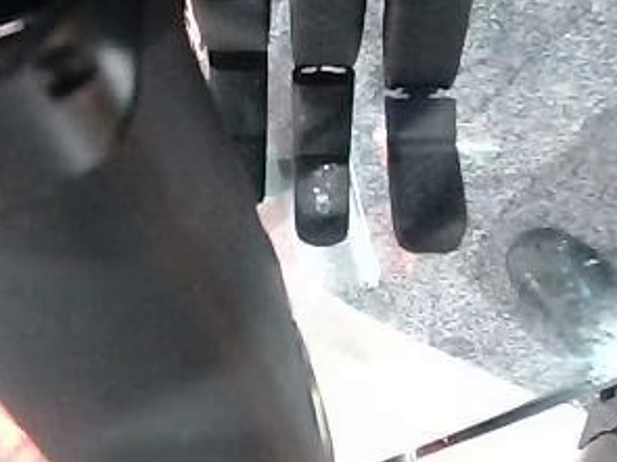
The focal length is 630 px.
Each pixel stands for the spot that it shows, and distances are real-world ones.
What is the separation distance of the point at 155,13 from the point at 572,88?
59.4cm

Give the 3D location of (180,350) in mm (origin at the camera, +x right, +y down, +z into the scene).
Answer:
(-17, 15, 84)

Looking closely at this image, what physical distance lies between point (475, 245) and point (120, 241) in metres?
0.603

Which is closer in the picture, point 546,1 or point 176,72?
point 176,72

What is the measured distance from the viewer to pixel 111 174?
6.5 cm

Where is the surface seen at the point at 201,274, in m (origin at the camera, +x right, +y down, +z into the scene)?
(-0.014, 0.005, 0.080)

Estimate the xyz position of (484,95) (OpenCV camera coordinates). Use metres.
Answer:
(0.173, -0.137, 0.627)

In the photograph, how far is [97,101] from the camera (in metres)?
0.060

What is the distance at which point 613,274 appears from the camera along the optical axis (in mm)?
613

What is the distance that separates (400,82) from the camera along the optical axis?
0.404 ft

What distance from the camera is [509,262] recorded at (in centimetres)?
64.0

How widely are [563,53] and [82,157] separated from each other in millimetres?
601

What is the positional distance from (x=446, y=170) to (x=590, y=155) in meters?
0.518

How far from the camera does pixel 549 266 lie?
62.7 cm

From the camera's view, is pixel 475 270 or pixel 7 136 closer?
pixel 7 136

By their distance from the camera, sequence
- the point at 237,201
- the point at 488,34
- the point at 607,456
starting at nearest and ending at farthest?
1. the point at 237,201
2. the point at 607,456
3. the point at 488,34

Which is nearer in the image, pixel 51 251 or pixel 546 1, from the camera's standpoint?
pixel 51 251

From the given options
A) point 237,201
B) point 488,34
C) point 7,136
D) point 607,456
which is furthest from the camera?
point 488,34

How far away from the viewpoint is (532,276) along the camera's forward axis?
630mm

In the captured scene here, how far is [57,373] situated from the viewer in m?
0.080

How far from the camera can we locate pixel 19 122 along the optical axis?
0.058m

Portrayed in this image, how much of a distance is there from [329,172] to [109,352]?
8.4cm
